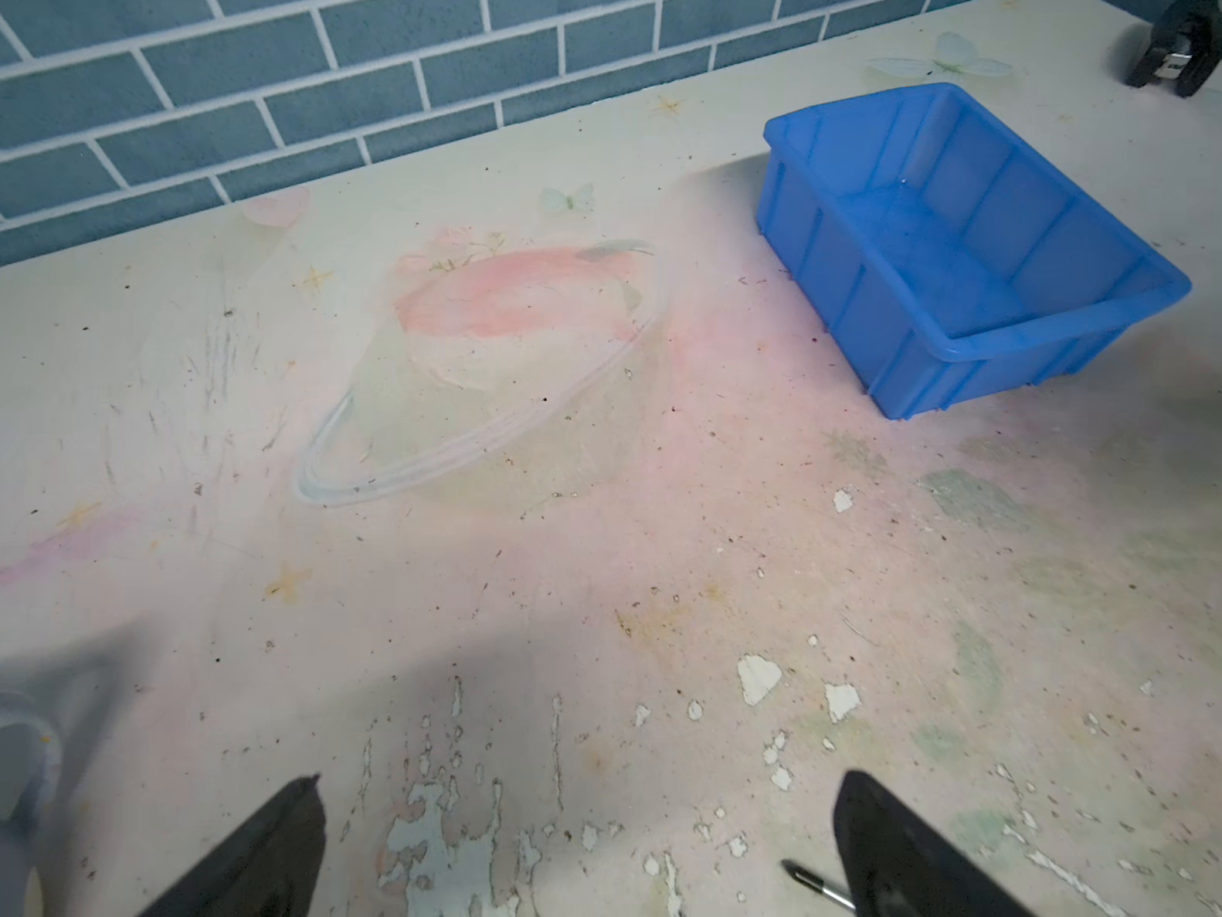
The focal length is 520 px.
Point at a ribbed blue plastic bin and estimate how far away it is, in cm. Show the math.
Pixel: (972, 277)
Edge pixels: (869, 95), (1054, 376)
Apparent span = √((1054 - 869)² + (376 - 95)²) = 336 px
True span ≈ 19.6 cm
Distance from the camera = focal length · true span / apparent span = 520 · 19.6 / 336 = 30.3 cm
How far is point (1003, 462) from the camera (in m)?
0.28
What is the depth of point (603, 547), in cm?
26.2
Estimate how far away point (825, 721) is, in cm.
22.0
